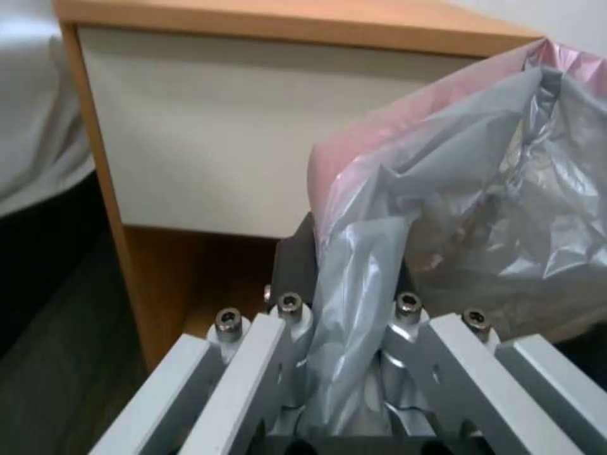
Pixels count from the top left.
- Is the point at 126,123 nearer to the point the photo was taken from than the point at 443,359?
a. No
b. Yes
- a
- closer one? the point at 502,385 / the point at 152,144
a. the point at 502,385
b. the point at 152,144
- a
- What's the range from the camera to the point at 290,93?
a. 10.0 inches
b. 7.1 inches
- a
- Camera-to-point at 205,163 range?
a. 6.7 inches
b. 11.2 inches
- b
